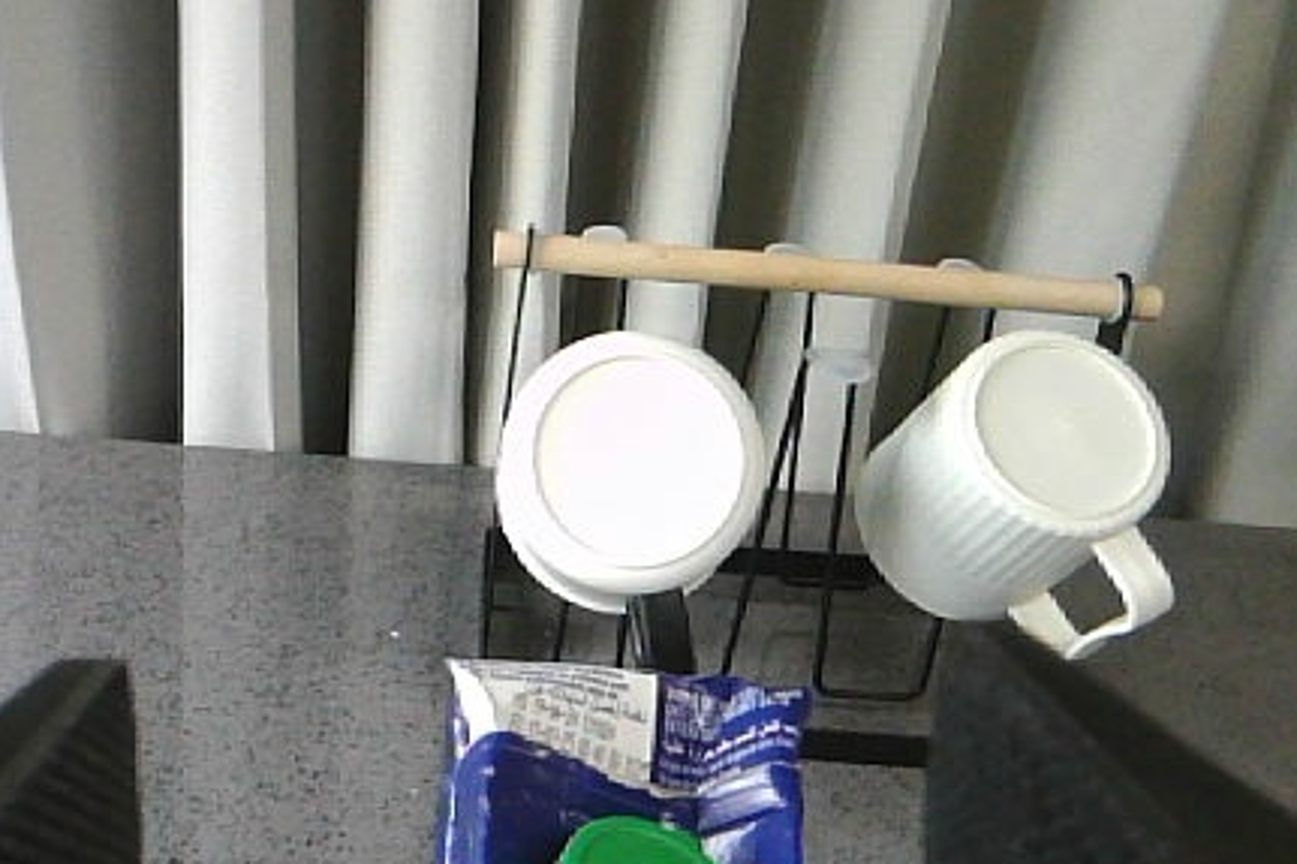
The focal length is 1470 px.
**Question:** Camera-to-mug rack range? Answer in inches. Round it. Digits only.
**Answer:** 19

**Question:** Confirm or deny: the cup @ x=1027, y=471 is wider than 8 inches.
**Answer:** No.

**Question:** How far would I have to move to get from the mug rack @ x=651, y=636 to the cup @ x=1027, y=471 in a straight line? Answer in inches. Round it. Digits only.
**Answer:** 5

**Question:** Quick one: depth of the cup @ x=1027, y=471? Answer in inches. Round it. Digits only.
**Answer:** 19

